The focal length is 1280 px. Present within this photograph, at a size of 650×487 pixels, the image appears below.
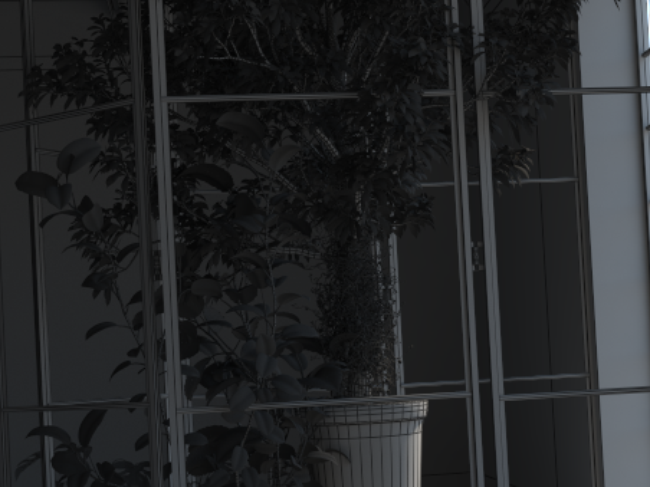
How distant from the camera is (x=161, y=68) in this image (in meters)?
4.66

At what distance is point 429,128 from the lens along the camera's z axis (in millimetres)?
4685

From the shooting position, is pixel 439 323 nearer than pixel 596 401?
No

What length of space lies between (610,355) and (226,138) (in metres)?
2.98

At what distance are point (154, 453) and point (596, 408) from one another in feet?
11.0

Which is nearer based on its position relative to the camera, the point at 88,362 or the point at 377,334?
the point at 377,334

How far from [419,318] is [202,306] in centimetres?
518

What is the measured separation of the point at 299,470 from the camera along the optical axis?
5.03 metres

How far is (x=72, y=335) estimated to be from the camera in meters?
10.3

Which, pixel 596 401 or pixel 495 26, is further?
pixel 596 401

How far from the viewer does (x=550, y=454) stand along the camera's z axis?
26.7 feet

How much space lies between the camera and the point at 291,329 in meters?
4.53

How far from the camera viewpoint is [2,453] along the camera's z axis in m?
4.98

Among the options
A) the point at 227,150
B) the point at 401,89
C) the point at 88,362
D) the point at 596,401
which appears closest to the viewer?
the point at 401,89

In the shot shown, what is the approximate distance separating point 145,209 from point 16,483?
6.16m

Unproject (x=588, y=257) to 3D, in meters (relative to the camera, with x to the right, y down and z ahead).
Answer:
(1.50, 0.08, 7.17)

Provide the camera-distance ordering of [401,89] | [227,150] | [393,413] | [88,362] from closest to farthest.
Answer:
[401,89]
[393,413]
[227,150]
[88,362]

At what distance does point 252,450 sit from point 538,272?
331 cm

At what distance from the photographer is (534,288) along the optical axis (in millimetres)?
8404

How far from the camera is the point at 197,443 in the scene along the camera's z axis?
4912mm

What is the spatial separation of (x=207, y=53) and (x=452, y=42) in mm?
900

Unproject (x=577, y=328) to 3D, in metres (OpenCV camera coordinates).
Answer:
(1.49, 0.50, 7.44)

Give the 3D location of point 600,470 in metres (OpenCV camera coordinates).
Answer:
(1.56, 1.28, 7.07)
